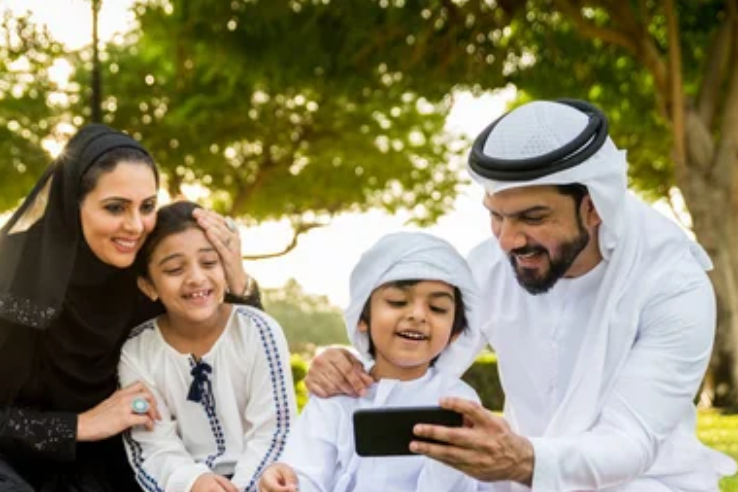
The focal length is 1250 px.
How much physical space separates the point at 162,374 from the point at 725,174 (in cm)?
1312

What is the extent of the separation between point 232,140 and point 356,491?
19.1 metres

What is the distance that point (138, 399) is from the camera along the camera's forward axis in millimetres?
4692

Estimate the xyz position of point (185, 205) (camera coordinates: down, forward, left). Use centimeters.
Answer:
(-16, 493, 73)

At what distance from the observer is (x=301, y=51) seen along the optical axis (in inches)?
691

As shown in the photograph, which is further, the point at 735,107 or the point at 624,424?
the point at 735,107

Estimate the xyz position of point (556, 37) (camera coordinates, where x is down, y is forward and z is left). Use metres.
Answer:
(-3.07, 18.74, -2.76)

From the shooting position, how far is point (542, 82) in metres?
18.4

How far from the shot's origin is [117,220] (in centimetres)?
471

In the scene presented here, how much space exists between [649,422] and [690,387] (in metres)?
0.23

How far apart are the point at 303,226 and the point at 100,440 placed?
21.4m

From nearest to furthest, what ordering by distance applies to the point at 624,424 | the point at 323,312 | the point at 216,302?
the point at 624,424 < the point at 216,302 < the point at 323,312

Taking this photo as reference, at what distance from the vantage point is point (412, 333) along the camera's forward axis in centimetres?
419

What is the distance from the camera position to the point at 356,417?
147 inches

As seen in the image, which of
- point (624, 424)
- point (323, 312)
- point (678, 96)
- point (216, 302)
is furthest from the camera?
point (323, 312)

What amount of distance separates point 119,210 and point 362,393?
3.98 ft

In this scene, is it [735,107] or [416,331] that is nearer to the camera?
[416,331]

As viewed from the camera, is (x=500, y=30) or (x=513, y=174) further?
(x=500, y=30)

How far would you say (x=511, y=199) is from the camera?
3985 millimetres

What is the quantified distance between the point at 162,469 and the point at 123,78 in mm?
18455

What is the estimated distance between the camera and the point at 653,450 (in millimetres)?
3808

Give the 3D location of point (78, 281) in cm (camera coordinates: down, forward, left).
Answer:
(14, 484, 114)

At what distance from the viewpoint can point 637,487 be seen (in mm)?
4016
